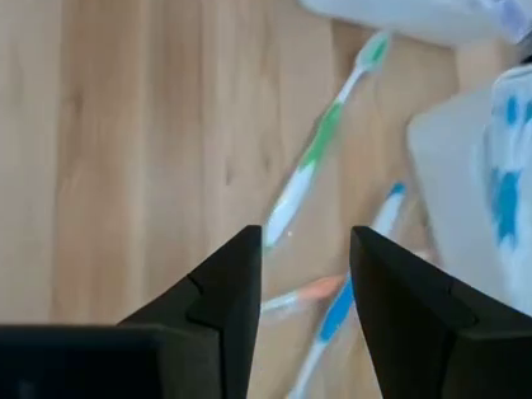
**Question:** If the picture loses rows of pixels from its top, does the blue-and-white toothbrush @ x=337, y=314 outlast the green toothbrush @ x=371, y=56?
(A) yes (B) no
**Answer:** A

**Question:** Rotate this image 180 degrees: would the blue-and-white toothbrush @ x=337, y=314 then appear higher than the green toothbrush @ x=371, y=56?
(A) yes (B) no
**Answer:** A

